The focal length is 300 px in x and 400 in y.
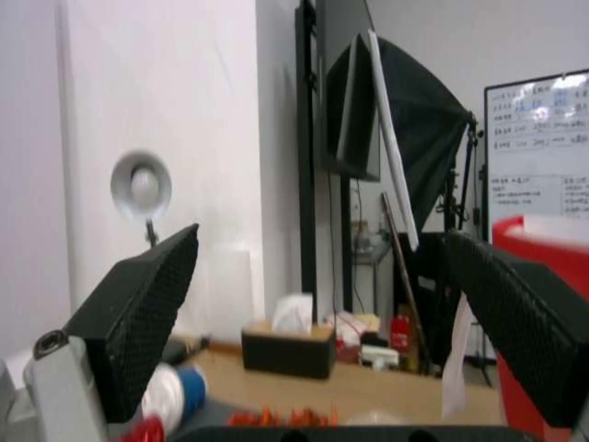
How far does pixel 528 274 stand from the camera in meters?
0.085

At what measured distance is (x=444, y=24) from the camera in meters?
2.227

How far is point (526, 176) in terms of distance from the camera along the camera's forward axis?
195.7 centimetres

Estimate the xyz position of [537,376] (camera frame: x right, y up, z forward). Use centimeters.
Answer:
(6.4, -3.1, 7.8)

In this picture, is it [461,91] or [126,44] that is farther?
[461,91]

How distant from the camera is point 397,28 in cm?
235.5

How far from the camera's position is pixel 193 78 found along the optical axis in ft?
2.892

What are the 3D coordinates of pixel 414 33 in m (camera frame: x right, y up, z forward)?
(0.931, 1.100, 2.306)

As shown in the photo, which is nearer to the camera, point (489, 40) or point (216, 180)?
point (216, 180)

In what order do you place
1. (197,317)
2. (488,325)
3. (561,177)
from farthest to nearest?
1. (561,177)
2. (197,317)
3. (488,325)

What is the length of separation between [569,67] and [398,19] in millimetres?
1152

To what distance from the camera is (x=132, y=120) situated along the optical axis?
952mm

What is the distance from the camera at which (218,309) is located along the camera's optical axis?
0.855 metres

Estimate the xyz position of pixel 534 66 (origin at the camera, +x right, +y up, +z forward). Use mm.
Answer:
(1632, 793, 2011)

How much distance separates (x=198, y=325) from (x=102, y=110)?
0.635 meters

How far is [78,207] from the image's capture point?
1.027 metres

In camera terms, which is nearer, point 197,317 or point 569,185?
point 197,317

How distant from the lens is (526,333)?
0.263 feet

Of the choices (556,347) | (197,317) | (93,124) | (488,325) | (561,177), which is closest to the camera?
(556,347)

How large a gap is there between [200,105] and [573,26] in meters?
2.445

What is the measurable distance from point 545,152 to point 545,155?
17 millimetres

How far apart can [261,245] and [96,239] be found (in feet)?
1.966
